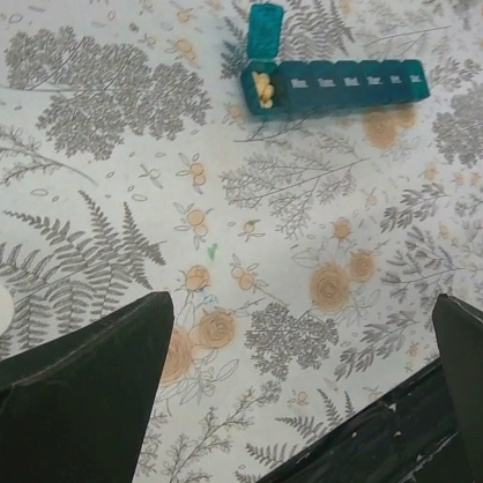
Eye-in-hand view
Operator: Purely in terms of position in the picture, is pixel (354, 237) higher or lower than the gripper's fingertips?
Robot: higher
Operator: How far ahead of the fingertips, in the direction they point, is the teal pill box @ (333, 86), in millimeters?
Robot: 274 mm
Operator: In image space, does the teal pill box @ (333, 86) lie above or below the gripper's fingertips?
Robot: above
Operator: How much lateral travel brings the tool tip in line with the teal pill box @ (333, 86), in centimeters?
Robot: 2.2 cm to the right
